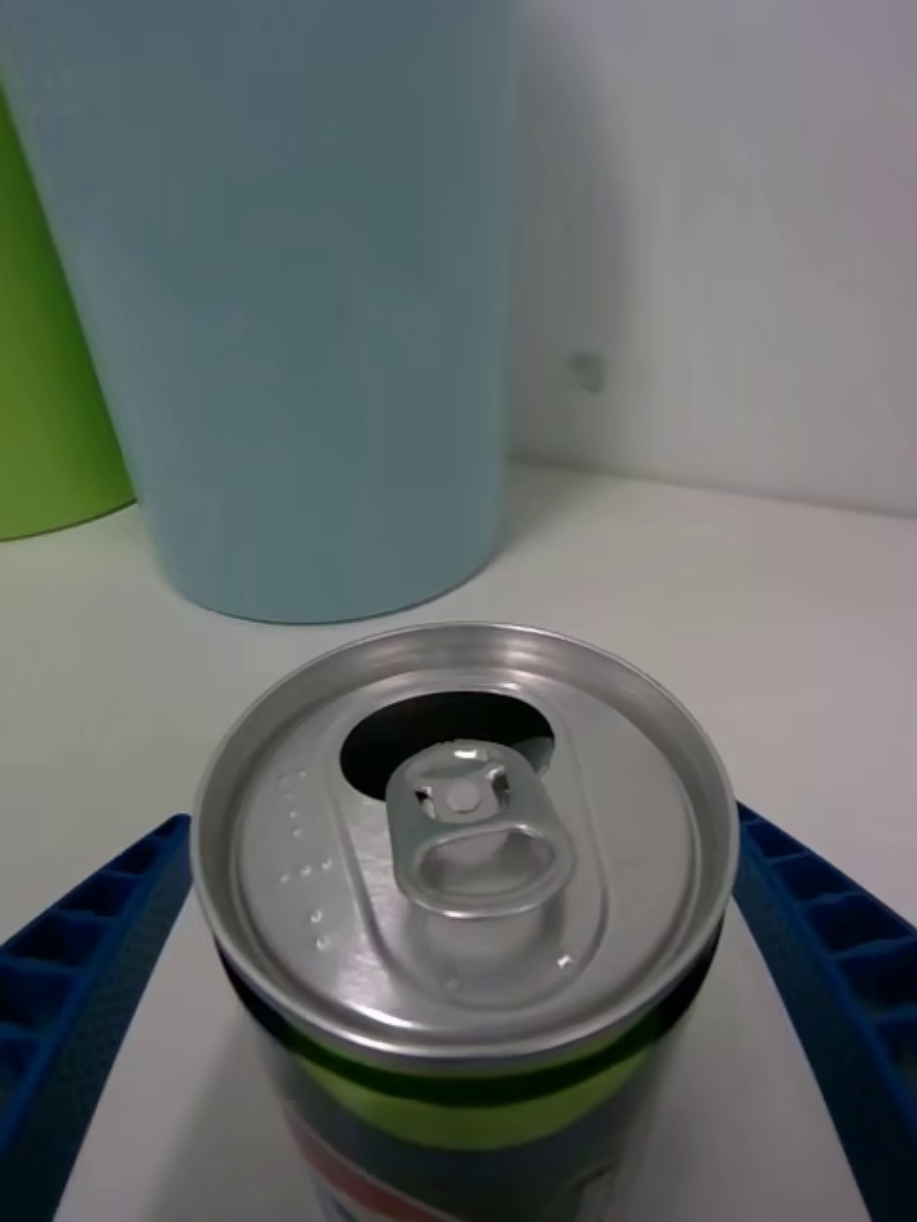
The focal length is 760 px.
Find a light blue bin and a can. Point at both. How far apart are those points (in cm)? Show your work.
Light blue bin: at (287, 287), depth ≈ 20.3 cm
Can: at (453, 923), depth ≈ 6.5 cm
Difference across the image ≈ 12.4 cm
Depth difference = 20.3 - 6.5 = 13.8 cm
Total distance = sqrt(difference across the image^2 + depth difference^2) = sqrt(12.4^2 + 13.8^2) = 18.6 cm
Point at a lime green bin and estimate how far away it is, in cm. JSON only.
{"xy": [58, 447], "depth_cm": 31.4}
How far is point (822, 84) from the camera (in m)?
0.26
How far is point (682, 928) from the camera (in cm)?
6.4
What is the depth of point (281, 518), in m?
0.24
